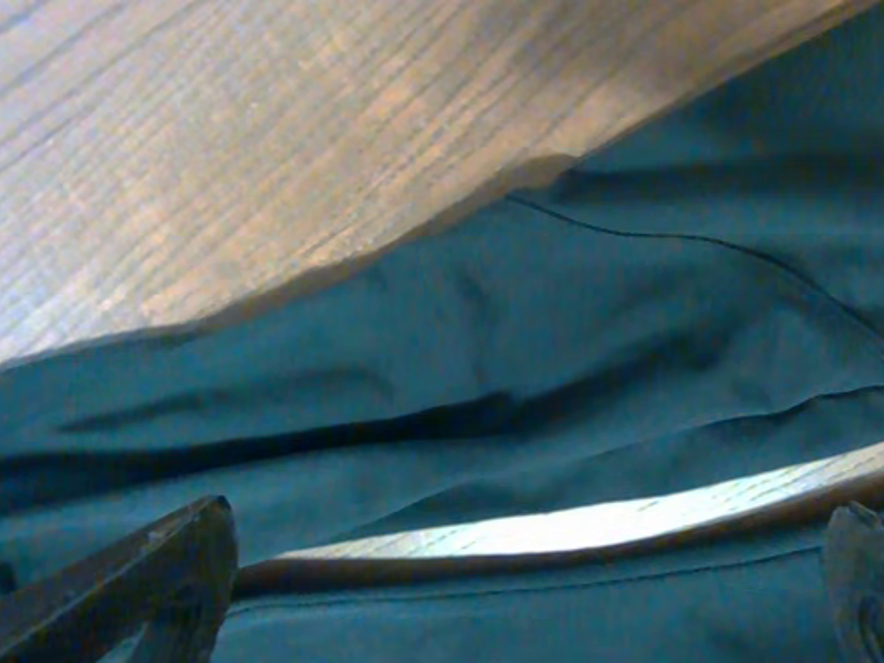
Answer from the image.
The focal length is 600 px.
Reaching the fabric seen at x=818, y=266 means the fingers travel 3.6 in right, 0.4 in up and 4.3 in forward.
